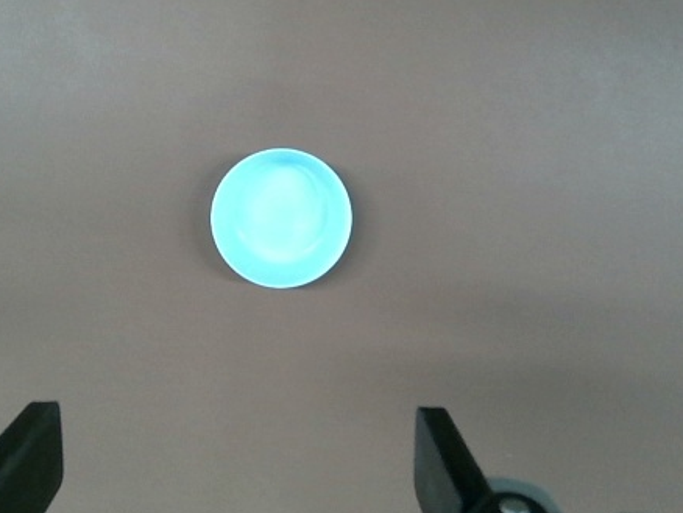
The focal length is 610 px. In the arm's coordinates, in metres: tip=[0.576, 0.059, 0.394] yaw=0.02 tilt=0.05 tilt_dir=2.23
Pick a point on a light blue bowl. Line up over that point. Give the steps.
Light blue bowl: at (281, 212)
Where the gripper would land: (280, 233)
Offset right in the image: about 0.000 m
Offset up in the image: about 0.019 m
Image right, in the arm's axes = (cos(yaw), sin(yaw)) = (cos(0.02), sin(0.02)) = (1.000, 0.020)
Image up, in the arm's axes = (-sin(yaw), cos(yaw)) = (-0.020, 1.000)
Move = offset right * image right + offset up * image up = 0.000 * (1.000, 0.020) + 0.019 * (-0.020, 1.000) = (0.000, 0.019) m
Goal = tip + move = (0.576, 0.059) + (0.000, 0.019) = (0.576, 0.078) m
Distance to move = sqrt(0.000^2 + 0.019^2) = 0.019 m
Lined up before the move (within 0.02 m)? 0.019 < 0.02, so yes
